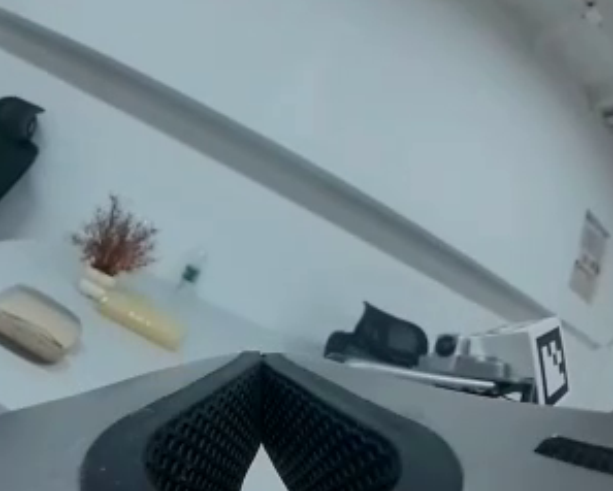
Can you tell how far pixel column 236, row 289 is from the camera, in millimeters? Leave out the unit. 1325
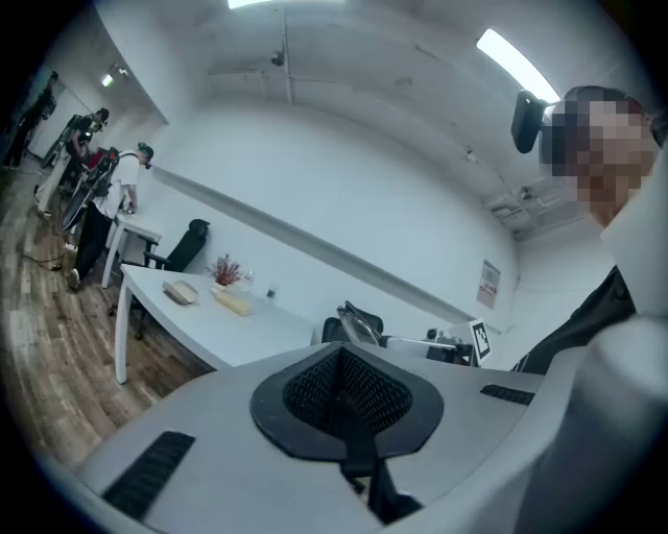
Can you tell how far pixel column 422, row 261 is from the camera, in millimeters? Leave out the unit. 1447
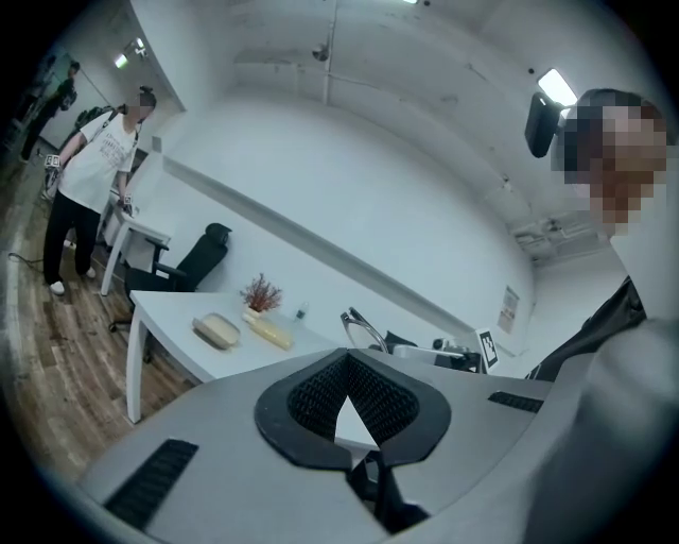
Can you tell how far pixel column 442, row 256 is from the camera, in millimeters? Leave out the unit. 1413
